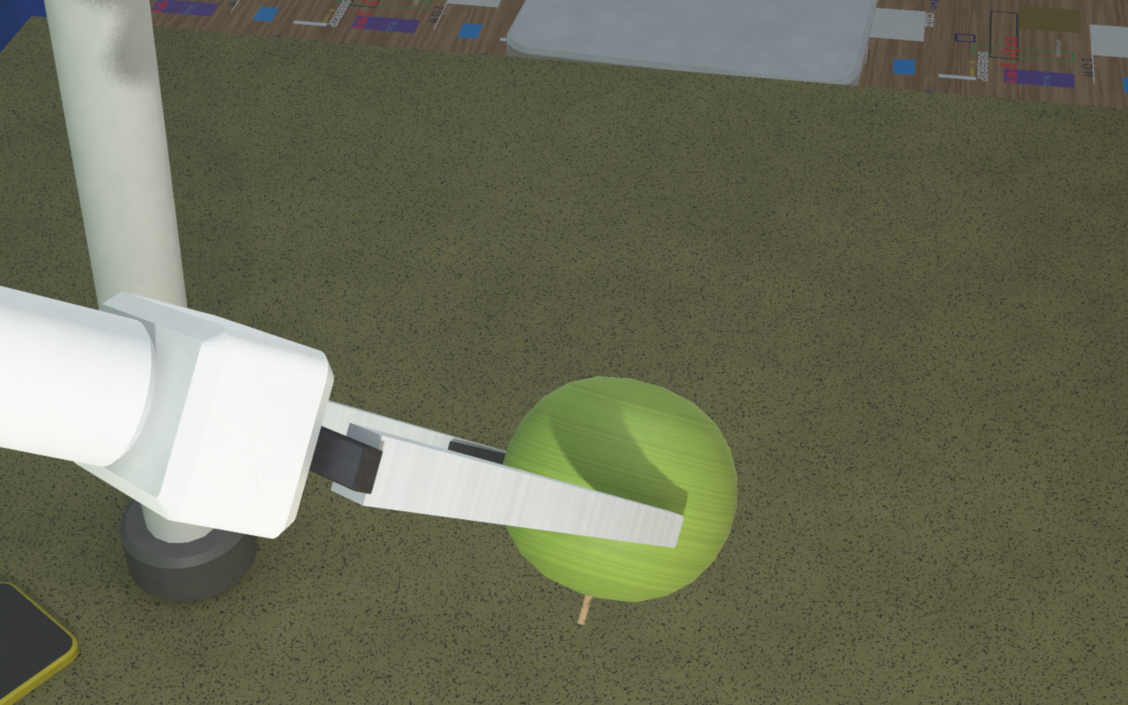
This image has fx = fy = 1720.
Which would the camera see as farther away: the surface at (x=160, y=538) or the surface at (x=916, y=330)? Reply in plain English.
Probably the surface at (x=916, y=330).
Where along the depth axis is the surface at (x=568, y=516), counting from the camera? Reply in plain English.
The camera is 48.8 centimetres from the surface at (x=568, y=516).
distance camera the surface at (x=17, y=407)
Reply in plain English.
Somewhere near 42.8 centimetres.
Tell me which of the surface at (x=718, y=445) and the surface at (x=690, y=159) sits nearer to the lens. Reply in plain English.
The surface at (x=718, y=445) sits closer.
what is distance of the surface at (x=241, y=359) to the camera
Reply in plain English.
Estimated at 43.4 centimetres.
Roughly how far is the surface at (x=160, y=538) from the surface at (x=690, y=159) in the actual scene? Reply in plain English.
Looks like 52.3 centimetres.
